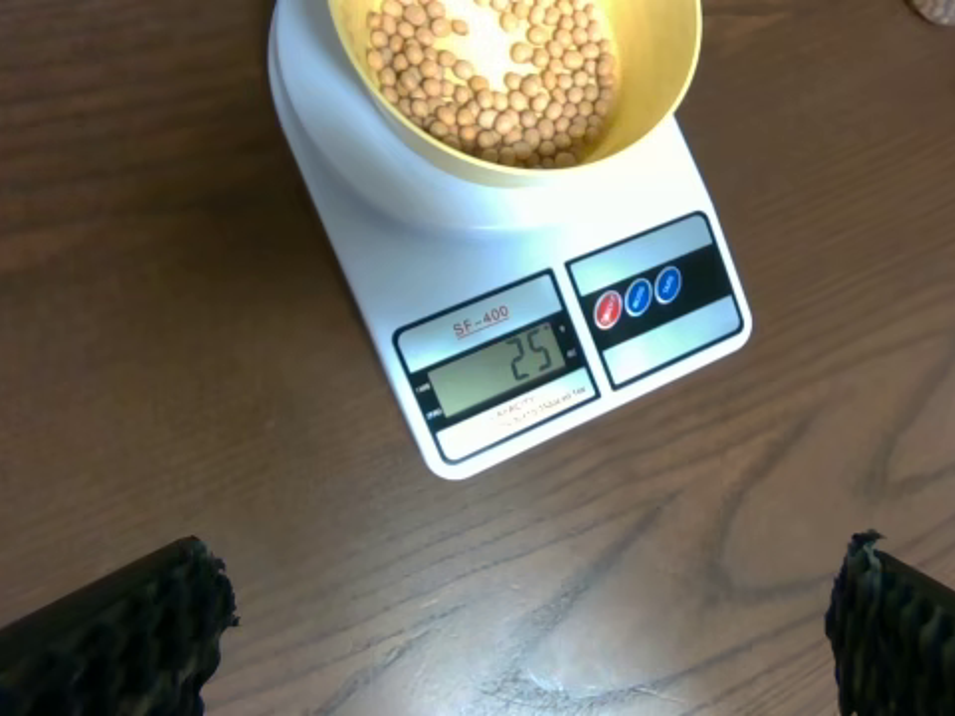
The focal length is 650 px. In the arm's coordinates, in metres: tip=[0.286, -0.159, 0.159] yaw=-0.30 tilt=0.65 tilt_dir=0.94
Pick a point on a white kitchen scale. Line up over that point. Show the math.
White kitchen scale: at (550, 297)
Where the gripper would land: (430, 504)
Gap right in the picture ~ 0.041 m
Gap up in the picture ~ 0.081 m
Picture right, in the arm's axes = (cos(yaw), sin(yaw)) = (cos(-0.30), sin(-0.30)) = (0.955, -0.296)
Picture up, in the arm's axes = (-sin(yaw), cos(yaw)) = (0.296, 0.955)
Move = gap right * picture right + gap up * picture up = 0.041 * (0.955, -0.296) + 0.081 * (0.296, 0.955) = (0.063, 0.065) m
Goal = tip + move = (0.286, -0.159) + (0.063, 0.065) = (0.349, -0.094) m
Distance to move = sqrt(0.063**2 + 0.065**2) = 0.091 m
Lined up to begin with (within 0.02 m)? 0.091 >= 0.02, so no
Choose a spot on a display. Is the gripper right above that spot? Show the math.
Display: at (486, 374)
Where the gripper would land: (430, 504)
Gap right in the picture ~ 0.017 m
Gap up in the picture ~ 0.049 m
Picture right, in the arm's axes = (cos(yaw), sin(yaw)) = (cos(-0.30), sin(-0.30)) = (0.955, -0.296)
Picture up, in the arm's axes = (-sin(yaw), cos(yaw)) = (0.296, 0.955)
Move = gap right * picture right + gap up * picture up = 0.017 * (0.955, -0.296) + 0.049 * (0.296, 0.955) = (0.031, 0.042) m
Goal = tip + move = (0.286, -0.159) + (0.031, 0.042) = (0.317, -0.117) m
Distance to move = sqrt(0.031**2 + 0.042**2) = 0.052 m
Lined up (within 0.02 m)? 0.052 >= 0.02, so no
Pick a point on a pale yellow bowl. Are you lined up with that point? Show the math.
Pale yellow bowl: at (673, 40)
Where the gripper would land: (430, 504)
Gap right in the picture ~ 0.069 m
Gap up in the picture ~ 0.159 m
Picture right, in the arm's axes = (cos(yaw), sin(yaw)) = (cos(-0.30), sin(-0.30)) = (0.955, -0.296)
Picture up, in the arm's axes = (-sin(yaw), cos(yaw)) = (0.296, 0.955)
Move = gap right * picture right + gap up * picture up = 0.069 * (0.955, -0.296) + 0.159 * (0.296, 0.955) = (0.113, 0.131) m
Goal = tip + move = (0.286, -0.159) + (0.113, 0.131) = (0.399, -0.028) m
Distance to move = sqrt(0.113**2 + 0.131**2) = 0.173 m
Lined up (within 0.02 m)? 0.173 >= 0.02, so no
